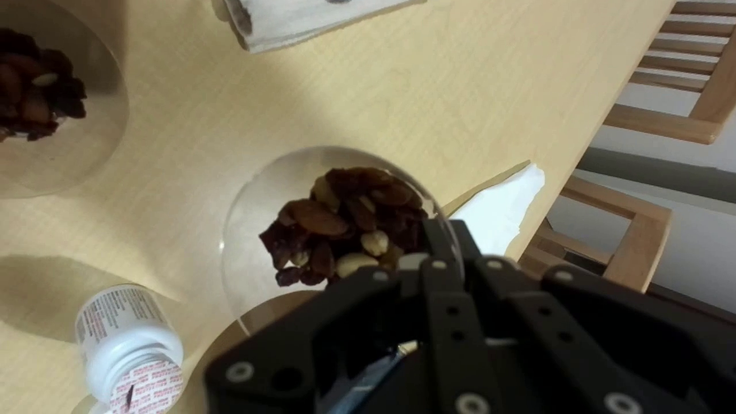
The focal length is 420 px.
(1) Find the distance between the label at 121,313 and the camera. Measure in centimetres. Round it.
Solution: 26 cm
(2) What's the distance to pixel 304,247 from the camera position (centimetres)? Round it.
Solution: 18 cm
(3) Give me the depth of pixel 107,100. Measure in centimetres. Round it.
Solution: 26 cm
(4) camera to pixel 458,100 distance pls
Measure in centimetres. Round it.
Solution: 45 cm
(5) Could you estimate how far pixel 530,115 is from the camera (centimetres)? Round it.
Solution: 54 cm
(6) Give me the depth of pixel 193,150. Measure in centimetres. Round it.
Solution: 30 cm
(7) For this image, determine the depth of pixel 698,240. Measure in centimetres. Round it.
Solution: 143 cm
